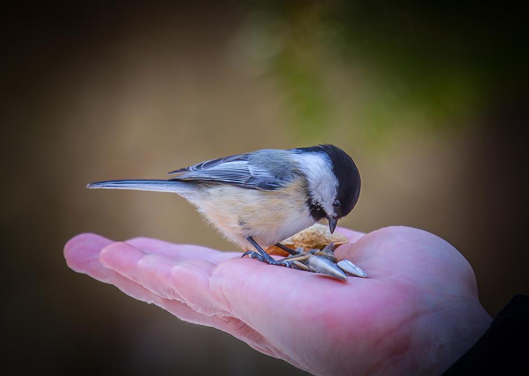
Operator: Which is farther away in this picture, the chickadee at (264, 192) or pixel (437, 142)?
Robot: Pixel (437, 142) sits farther back.
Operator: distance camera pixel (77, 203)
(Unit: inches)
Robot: Around 14.2 in.
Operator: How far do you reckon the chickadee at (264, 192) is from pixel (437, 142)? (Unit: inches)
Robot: About 4.6 in.
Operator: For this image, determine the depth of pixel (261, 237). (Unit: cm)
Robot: Roughly 26.4 cm from the viewpoint.
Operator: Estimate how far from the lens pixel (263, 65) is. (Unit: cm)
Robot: It's 34.3 cm away.
